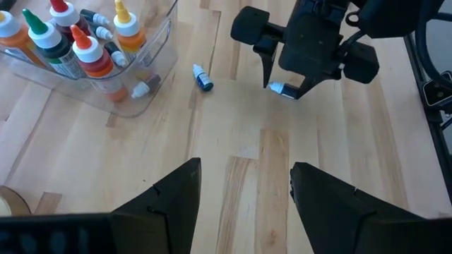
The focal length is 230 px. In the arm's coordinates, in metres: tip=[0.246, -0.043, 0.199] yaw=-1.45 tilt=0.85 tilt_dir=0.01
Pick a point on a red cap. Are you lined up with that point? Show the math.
Red cap: at (83, 43)
Spot straight below the gripper: (217, 221)
Offset right in the picture ≈ -0.164 m
Offset up in the picture ≈ 0.173 m
Picture right, in the arm's axes = (cos(yaw), sin(yaw)) = (cos(-1.45), sin(-1.45)) = (0.121, -0.993)
Picture up, in the arm's axes = (-sin(yaw), cos(yaw)) = (0.993, 0.121)
Move = offset right × picture right + offset up × picture up = -0.164 × (0.121, -0.993) + 0.173 × (0.993, 0.121) = (0.152, 0.184) m
Goal = tip + move = (0.246, -0.043) + (0.152, 0.184) = (0.398, 0.141) m
Length of the move = √(0.152² + 0.184²) = 0.239 m
Lined up (within 0.02 m)? 0.239 ≥ 0.02, so no
